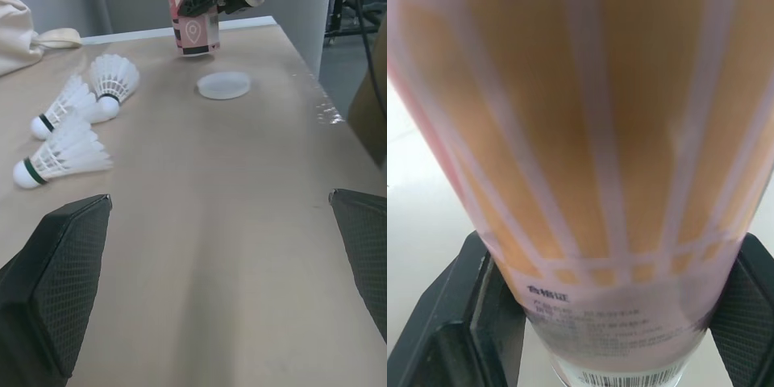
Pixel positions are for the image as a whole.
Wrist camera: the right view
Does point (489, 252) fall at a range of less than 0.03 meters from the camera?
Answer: No
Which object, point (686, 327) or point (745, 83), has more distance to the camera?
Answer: Point (686, 327)
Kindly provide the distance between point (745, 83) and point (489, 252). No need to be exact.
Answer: About 0.05 meters
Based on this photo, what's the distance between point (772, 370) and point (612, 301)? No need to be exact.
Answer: About 0.03 meters
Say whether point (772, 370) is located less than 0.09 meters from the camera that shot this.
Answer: Yes
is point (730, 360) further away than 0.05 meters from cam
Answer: Yes
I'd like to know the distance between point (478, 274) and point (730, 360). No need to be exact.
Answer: About 0.06 meters
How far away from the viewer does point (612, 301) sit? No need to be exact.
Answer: About 0.05 meters
